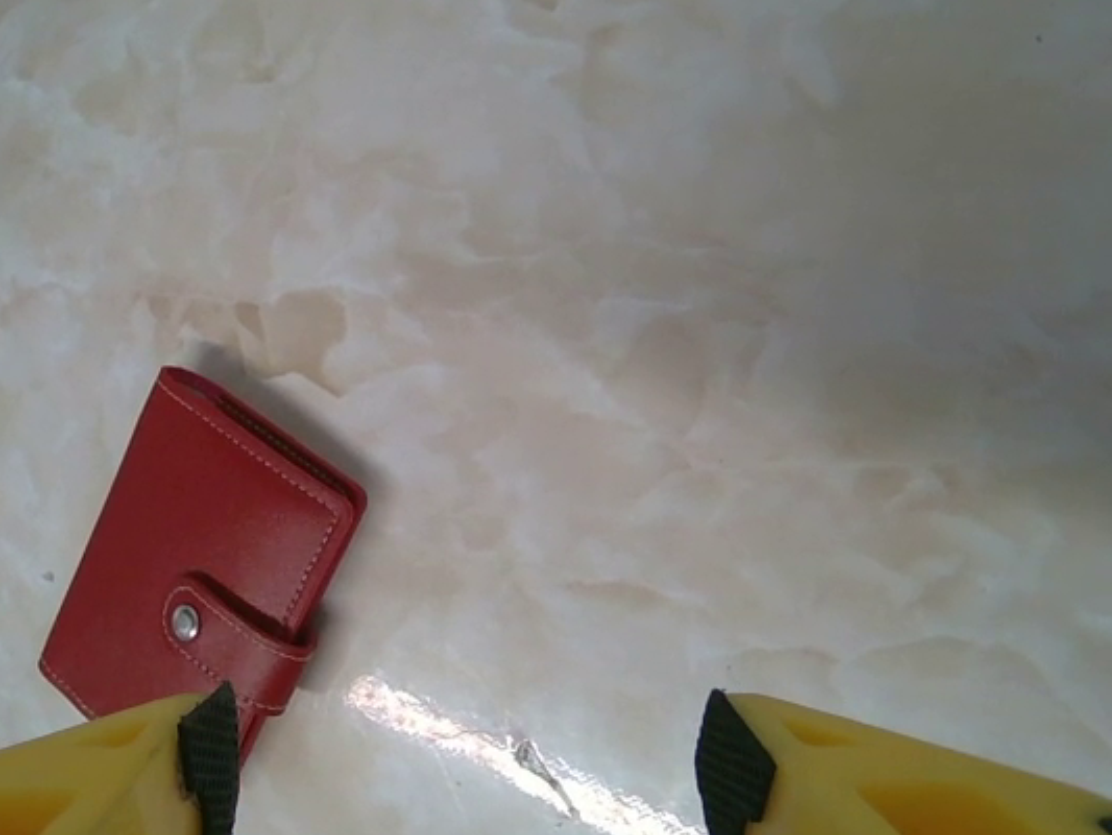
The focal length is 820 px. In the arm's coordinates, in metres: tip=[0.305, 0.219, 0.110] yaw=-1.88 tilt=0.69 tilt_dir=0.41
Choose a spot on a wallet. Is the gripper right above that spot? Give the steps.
Wallet: at (226, 525)
Going straight down, the gripper lands at: (679, 602)
Gap right in the image ≈ -0.115 m
Gap up in the image ≈ 0.015 m
Image right, in the arm's axes = (cos(yaw), sin(yaw)) = (cos(-1.88), sin(-1.88)) = (-0.304, -0.953)
Image up, in the arm's axes = (-sin(yaw), cos(yaw)) = (0.953, -0.304)
Move = gap right · image right + gap up · image up = -0.115 · (-0.304, -0.953) + 0.015 · (0.953, -0.304) = (0.049, 0.105) m
New position = tip + move = (0.305, 0.219) + (0.049, 0.105) = (0.354, 0.324) m
Distance to move = √(0.049² + 0.105²) = 0.116 m
Lined up (within 0.02 m)? 0.116 ≥ 0.02, so no
